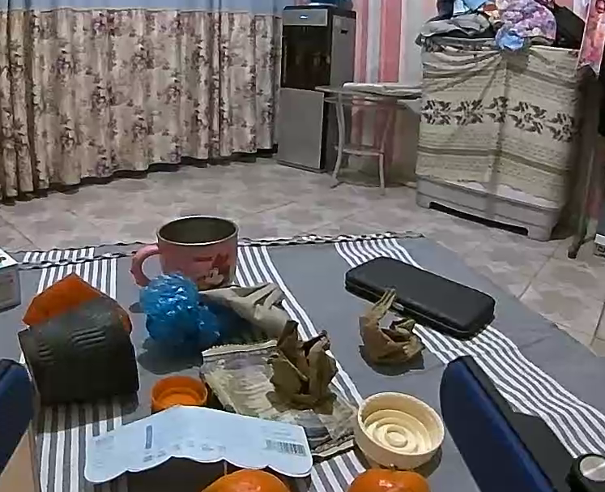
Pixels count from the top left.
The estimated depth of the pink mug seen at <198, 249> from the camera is 447 mm.
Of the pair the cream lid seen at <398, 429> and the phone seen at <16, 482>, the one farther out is the cream lid.
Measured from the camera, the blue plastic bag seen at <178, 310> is 377 mm away.
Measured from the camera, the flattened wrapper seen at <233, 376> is 355 mm away.
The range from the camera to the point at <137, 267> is 455 mm.
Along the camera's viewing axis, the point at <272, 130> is 3313 mm out.
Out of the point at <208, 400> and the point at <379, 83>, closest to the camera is the point at <208, 400>.
